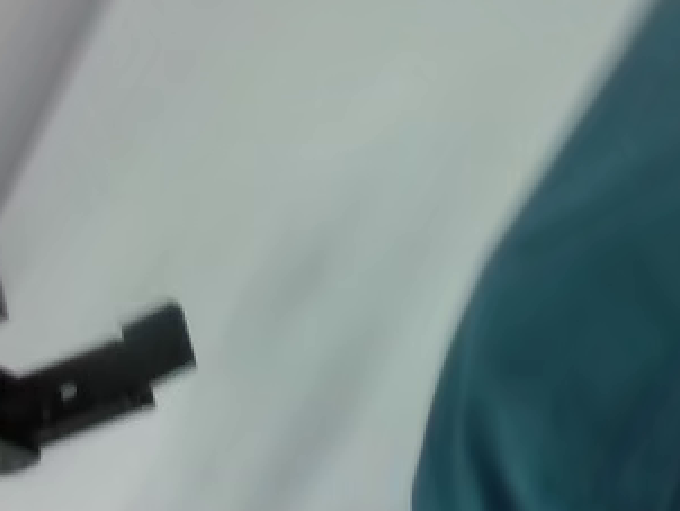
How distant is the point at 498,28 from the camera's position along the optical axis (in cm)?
46.6

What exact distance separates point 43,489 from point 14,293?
4.58 inches

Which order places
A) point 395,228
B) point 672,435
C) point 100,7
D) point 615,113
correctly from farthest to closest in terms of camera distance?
point 100,7 → point 395,228 → point 615,113 → point 672,435

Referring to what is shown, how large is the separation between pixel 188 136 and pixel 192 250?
6.1 centimetres

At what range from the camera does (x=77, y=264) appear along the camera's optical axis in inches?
24.33

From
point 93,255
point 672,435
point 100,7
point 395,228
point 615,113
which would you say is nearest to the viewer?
point 672,435

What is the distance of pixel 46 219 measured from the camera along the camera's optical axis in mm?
655

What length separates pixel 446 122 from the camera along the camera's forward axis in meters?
0.469

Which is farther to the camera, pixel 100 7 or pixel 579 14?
pixel 100 7

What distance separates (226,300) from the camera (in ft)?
1.724

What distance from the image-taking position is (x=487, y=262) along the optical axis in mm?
401

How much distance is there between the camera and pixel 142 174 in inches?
23.84

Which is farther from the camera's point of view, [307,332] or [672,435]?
[307,332]

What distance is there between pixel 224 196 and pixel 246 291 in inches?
2.05

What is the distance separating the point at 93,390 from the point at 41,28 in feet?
1.309

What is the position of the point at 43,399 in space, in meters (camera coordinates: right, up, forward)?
(-0.084, -0.041, 0.391)

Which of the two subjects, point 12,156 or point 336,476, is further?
point 12,156

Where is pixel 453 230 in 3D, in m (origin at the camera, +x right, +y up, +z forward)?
(0.037, 0.008, 0.446)

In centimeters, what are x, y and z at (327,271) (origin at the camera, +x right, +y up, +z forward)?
(-0.4, -0.6, 48.7)

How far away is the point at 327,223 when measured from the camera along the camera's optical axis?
497 millimetres

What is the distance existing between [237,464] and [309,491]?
42 millimetres

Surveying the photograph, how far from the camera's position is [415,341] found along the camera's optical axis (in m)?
0.441

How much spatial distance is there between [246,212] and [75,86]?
0.185 meters
